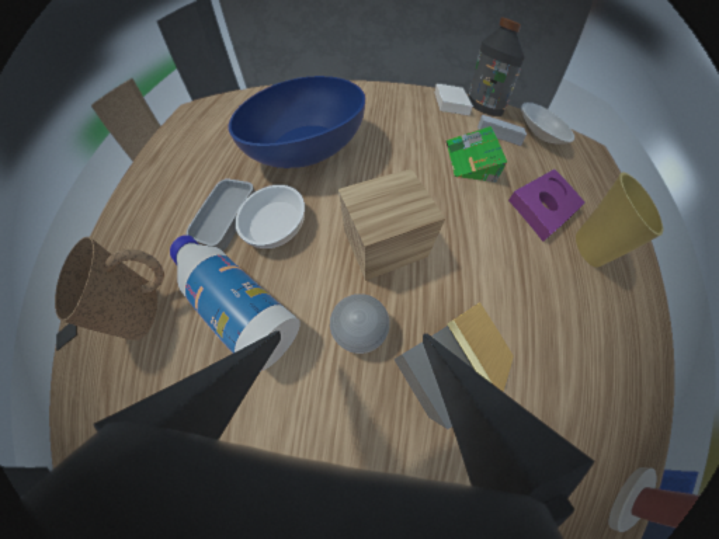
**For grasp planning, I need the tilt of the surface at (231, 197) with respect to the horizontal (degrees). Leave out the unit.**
0

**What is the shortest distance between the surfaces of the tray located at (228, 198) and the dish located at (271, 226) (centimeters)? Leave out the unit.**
0.7

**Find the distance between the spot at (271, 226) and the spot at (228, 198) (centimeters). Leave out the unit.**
7.9

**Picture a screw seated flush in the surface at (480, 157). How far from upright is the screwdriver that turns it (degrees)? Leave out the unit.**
33

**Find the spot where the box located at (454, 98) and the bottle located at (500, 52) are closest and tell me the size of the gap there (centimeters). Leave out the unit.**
0.9

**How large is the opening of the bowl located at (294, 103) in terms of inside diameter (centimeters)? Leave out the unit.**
14.7

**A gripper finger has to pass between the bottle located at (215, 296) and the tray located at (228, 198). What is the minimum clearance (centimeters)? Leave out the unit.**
0.5

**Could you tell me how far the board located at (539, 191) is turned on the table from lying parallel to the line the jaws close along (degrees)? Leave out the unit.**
31

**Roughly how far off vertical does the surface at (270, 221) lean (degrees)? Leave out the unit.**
90

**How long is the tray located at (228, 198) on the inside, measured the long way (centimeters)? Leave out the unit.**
7.8

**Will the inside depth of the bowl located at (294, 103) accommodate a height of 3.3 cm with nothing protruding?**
Yes

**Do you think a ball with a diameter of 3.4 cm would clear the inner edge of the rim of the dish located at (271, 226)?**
Yes

